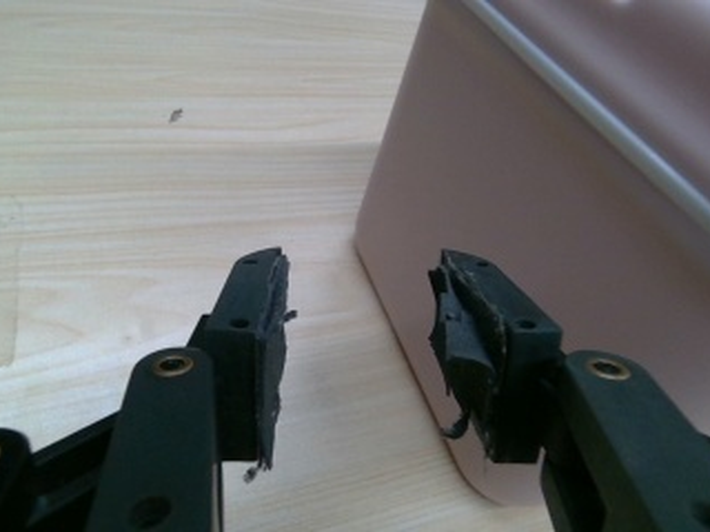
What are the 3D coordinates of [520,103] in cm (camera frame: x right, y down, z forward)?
(4.2, -4.1, 12.5)

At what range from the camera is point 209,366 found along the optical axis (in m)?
0.069

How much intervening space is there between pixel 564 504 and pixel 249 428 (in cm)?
4.8

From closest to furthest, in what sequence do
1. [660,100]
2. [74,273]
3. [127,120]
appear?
[660,100], [74,273], [127,120]

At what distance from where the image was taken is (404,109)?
0.618ft

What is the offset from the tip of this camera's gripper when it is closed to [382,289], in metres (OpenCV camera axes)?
(0.011, 0.003, 0.109)

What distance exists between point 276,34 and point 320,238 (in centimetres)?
21.8

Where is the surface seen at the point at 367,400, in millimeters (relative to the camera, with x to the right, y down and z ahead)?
(5, 54, 195)

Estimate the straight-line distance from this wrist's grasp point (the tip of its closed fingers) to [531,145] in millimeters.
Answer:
59

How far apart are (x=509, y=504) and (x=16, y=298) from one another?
0.206 m

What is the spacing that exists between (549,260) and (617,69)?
0.154 ft

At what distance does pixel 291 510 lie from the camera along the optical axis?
162 millimetres

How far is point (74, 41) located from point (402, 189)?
0.857 feet

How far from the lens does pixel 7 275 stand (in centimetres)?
19.0

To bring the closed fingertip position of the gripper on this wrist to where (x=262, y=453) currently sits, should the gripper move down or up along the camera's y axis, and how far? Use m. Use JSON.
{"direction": "down", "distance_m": 0.024}

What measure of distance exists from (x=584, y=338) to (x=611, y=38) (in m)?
0.070

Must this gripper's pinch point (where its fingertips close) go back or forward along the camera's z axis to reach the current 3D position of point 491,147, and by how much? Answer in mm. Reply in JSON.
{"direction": "forward", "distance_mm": 34}

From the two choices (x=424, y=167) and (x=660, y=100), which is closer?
(x=660, y=100)

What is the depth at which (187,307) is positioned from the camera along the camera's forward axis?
0.659ft

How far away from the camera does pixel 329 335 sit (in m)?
0.210

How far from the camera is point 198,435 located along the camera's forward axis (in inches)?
2.21

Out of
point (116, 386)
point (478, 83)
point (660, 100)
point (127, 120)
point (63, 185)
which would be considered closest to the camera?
point (660, 100)

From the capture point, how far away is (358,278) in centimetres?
23.5

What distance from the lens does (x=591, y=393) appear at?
0.068m

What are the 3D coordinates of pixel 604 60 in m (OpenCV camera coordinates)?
(0.058, -0.048, 0.116)

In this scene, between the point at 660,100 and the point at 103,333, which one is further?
the point at 103,333

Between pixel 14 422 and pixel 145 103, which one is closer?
pixel 14 422
